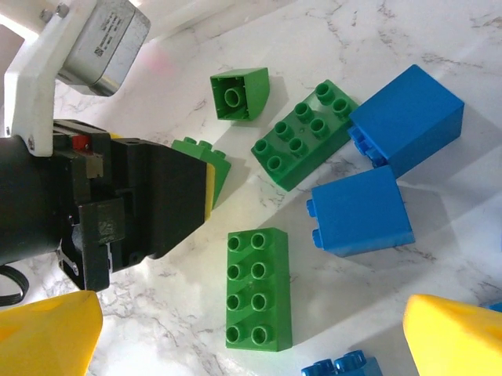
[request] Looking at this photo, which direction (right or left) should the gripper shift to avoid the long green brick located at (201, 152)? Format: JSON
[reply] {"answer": "right"}
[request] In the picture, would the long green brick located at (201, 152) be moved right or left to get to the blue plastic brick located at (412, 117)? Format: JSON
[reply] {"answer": "right"}
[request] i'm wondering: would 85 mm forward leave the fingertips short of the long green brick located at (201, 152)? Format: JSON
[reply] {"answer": true}
